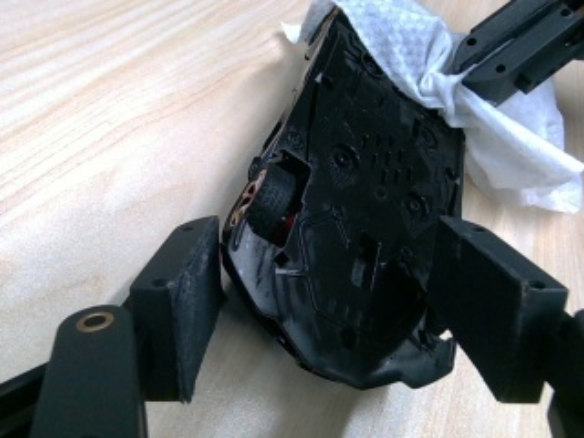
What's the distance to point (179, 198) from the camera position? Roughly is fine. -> Approximately 129 mm.
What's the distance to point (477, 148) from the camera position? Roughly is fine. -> Approximately 146 mm.
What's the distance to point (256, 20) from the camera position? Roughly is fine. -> Approximately 200 mm.
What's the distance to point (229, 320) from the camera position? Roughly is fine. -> Approximately 112 mm.
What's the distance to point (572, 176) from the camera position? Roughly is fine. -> Approximately 135 mm.
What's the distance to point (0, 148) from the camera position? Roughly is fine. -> Approximately 119 mm.
